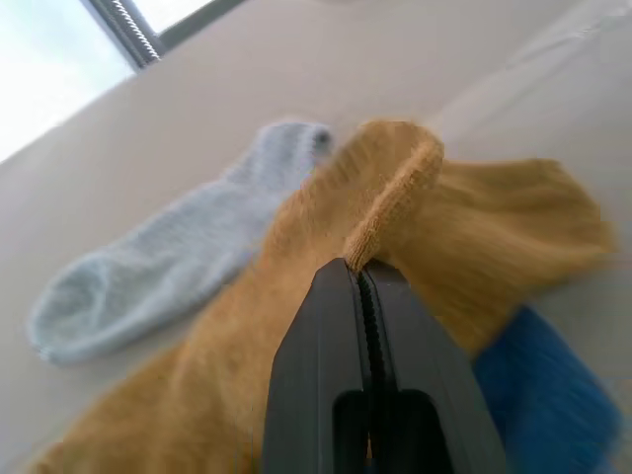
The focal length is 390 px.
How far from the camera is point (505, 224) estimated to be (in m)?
0.137

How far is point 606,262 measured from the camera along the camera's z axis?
0.133 meters

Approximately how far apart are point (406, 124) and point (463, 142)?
83 millimetres

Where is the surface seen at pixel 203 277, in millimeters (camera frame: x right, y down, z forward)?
(-58, 21, 202)

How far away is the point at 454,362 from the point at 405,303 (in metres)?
0.014

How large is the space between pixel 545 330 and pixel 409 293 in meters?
0.067

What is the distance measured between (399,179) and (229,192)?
0.149 meters

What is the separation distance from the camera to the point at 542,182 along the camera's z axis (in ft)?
0.489

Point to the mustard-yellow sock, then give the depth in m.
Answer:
(395,213), 0.101 m

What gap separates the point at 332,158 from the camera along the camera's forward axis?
154 millimetres

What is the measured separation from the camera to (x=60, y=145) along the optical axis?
452 mm

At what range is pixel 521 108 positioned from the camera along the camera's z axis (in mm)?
198

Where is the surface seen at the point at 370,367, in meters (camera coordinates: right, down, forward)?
(0.010, 0.023, 0.066)

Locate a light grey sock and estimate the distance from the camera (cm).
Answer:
(167, 262), 21.7 cm

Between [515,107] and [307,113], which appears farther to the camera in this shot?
[307,113]

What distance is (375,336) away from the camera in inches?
2.67

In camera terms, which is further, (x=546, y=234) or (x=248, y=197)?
(x=248, y=197)

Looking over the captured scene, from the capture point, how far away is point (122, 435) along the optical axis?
129 mm

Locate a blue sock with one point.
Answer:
(544, 394)

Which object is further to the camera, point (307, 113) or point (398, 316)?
point (307, 113)
